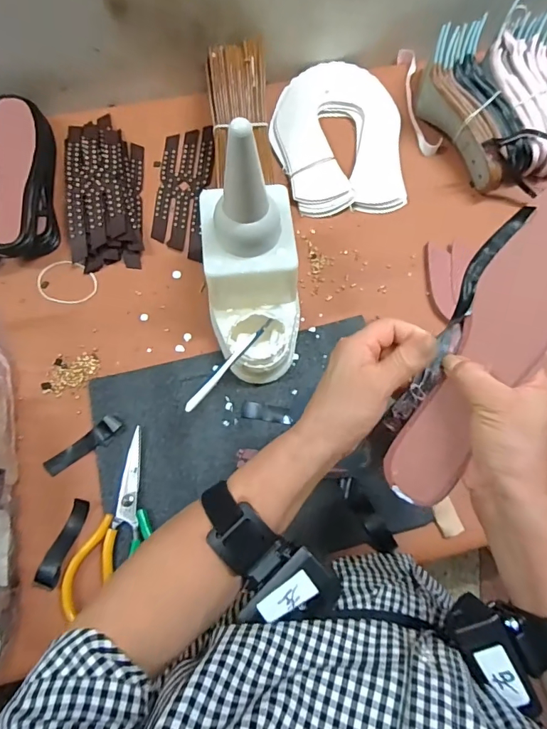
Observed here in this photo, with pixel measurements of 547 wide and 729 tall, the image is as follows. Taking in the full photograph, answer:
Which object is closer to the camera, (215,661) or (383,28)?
(215,661)

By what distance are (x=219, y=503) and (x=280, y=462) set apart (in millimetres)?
52

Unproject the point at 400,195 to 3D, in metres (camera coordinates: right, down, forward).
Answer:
(0.176, -0.234, 0.599)

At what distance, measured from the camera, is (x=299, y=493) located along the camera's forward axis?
12.68 inches

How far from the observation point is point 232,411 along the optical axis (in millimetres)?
520

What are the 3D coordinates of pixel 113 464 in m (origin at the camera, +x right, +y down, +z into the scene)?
(-0.174, 0.108, 0.501)

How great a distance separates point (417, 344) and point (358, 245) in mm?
322

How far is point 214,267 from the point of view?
1.508 ft

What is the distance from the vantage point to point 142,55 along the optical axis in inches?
22.79

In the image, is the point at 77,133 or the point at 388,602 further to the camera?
the point at 77,133

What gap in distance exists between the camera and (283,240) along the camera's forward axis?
468 mm

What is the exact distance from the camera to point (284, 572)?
0.315 m

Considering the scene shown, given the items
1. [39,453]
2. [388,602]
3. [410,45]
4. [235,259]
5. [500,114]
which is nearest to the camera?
[388,602]

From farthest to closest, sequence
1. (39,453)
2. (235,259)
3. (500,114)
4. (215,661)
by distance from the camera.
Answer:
(500,114), (39,453), (235,259), (215,661)

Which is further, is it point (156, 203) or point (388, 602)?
point (156, 203)

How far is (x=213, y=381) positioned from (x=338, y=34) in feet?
1.779

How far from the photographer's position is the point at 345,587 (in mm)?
385

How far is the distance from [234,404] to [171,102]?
462 millimetres

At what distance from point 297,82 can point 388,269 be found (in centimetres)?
32.3

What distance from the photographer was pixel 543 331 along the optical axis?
0.303 metres

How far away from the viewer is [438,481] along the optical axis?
0.326m

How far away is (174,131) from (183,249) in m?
0.191

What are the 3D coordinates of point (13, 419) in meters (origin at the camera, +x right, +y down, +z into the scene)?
(-0.290, 0.060, 0.516)
